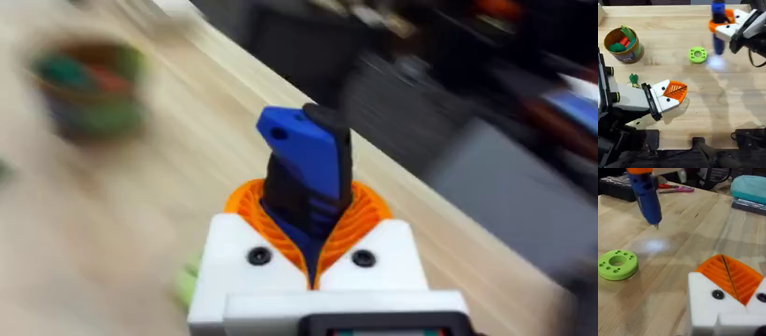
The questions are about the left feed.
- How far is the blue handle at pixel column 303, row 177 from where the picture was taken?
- 15.7 cm
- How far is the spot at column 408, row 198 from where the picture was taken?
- 55.3 cm
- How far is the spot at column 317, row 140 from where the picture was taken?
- 14.9 cm
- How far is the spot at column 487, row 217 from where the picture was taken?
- 141.5 cm
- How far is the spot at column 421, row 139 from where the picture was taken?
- 230.3 cm
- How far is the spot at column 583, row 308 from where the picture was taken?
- 44.1 cm
